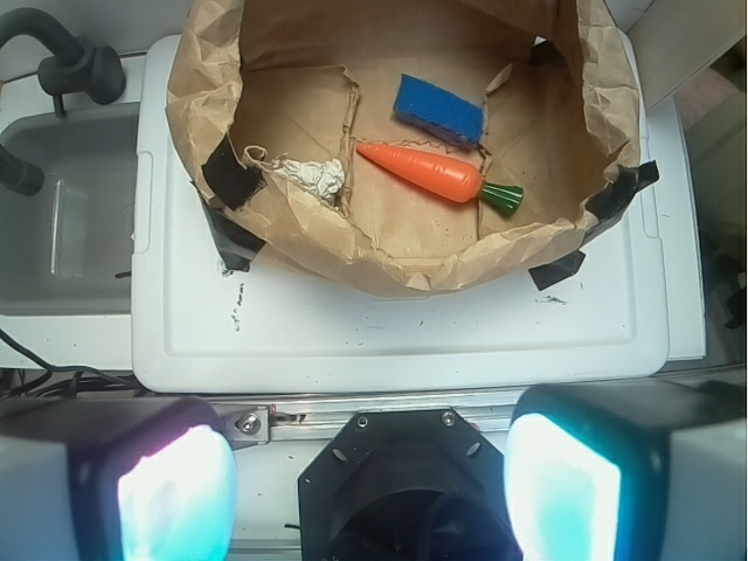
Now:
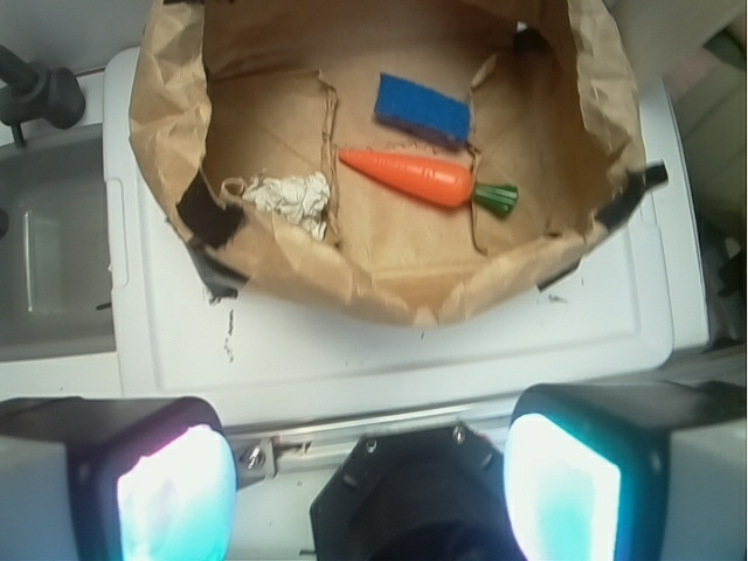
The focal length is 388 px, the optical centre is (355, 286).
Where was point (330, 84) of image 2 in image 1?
[354, 81]
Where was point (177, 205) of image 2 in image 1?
[202, 166]
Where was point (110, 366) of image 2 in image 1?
[123, 327]
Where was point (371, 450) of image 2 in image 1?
[362, 426]
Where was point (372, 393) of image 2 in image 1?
[368, 374]
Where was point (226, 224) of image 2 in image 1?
[245, 186]
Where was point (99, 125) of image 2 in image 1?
[137, 103]
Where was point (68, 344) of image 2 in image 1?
[86, 303]
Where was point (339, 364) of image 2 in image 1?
[339, 343]
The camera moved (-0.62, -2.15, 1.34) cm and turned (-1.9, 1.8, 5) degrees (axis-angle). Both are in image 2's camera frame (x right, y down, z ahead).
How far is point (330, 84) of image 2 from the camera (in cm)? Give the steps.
In image 1: (354, 81)
Lens distortion: small
With the camera's turn undone = (354, 81) rotated by (1.9, -1.8, -5) degrees = (323, 65)
Parallax in y = 65 - 84 = -19 px
Pixels from centre = 65 - 286 = -221 px
Depth = (focal length * move down - pixels from centre * move ahead) / parallax = (388 * (-2.15) - (-221) * 1.34) / (-19) = (-834.2 - (-296.14)) / (-19) = -538.06 / (-19) = 28.3 cm
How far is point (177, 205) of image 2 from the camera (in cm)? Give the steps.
In image 1: (202, 166)
Lens distortion: small
With the camera's turn undone = (202, 166) rotated by (1.9, -1.8, -5) degrees = (175, 165)
Parallax in y = 165 - 205 = -40 px
Pixels from centre = 165 - 286 = -121 px
Depth = (focal length * move down - pixels from centre * move ahead) / parallax = (388 * (-2.15) - (-121) * 1.34) / (-40) = (-834.2 - (-162.14)) / (-40) = -672.06 / (-40) = 16.8 cm
